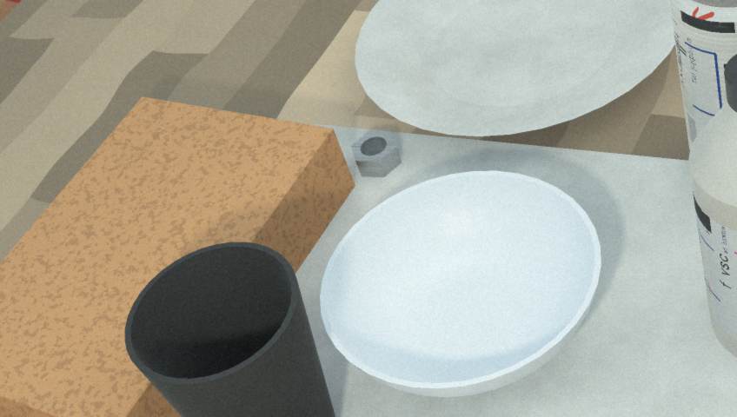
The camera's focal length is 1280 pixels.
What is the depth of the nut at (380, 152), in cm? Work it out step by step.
Real size ≈ 2.5 cm
Edges: (355, 161), (396, 147)
Apparent size = √((396 − 355)² + (161 − 147)²) = 43 px
Depth = focal length × real size / apparent size = 1280 × 2.5 / 43 = 74.4 cm
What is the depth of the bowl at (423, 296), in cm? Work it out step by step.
Real size ≈ 14.1 cm
Edges: (325, 327), (598, 241)
Apparent size = √((598 − 325)² + (327 − 241)²) = 286 px
Depth = focal length × real size / apparent size = 1280 × 14.1 / 286 = 63.1 cm
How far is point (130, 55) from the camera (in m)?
0.934
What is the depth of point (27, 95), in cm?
93.4
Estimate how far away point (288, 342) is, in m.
0.559
